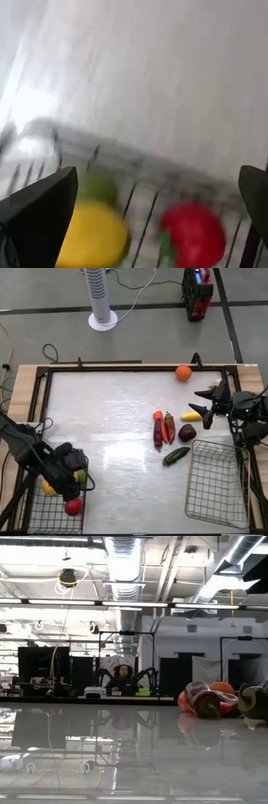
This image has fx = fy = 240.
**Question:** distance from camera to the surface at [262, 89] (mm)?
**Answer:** 319 millimeters

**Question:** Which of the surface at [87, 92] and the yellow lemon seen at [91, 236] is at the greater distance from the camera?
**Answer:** The surface at [87, 92]

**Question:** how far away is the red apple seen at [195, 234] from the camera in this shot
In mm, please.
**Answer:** 219 millimeters

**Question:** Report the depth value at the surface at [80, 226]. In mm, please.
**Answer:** 202 millimeters

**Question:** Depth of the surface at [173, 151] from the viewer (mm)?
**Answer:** 292 millimeters

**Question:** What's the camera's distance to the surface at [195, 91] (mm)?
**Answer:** 301 millimeters

